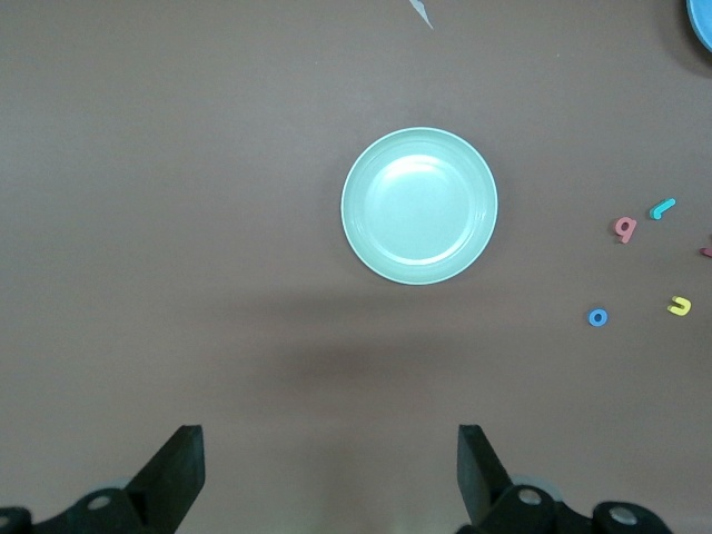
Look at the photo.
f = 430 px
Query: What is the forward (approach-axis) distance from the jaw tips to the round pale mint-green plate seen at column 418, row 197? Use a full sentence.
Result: Ignoring sideways offset, the round pale mint-green plate seen at column 418, row 197 is ahead of the fingertips along the gripper's axis by 40.9 cm.
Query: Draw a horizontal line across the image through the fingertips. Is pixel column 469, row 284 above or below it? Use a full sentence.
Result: Pixel column 469, row 284 appears above the fingertips in the image.
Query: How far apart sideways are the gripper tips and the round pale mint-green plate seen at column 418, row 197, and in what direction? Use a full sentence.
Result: Relative to the jaws, the side-to-side position of the round pale mint-green plate seen at column 418, row 197 is 8.7 cm to the right.
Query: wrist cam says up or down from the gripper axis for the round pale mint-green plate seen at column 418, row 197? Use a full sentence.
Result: To point right at the round pale mint-green plate seen at column 418, row 197, the image-frame shift for the gripper is up.
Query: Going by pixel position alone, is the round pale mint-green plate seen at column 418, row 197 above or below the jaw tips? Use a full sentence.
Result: The round pale mint-green plate seen at column 418, row 197 appears above the jaw tips in the picture.
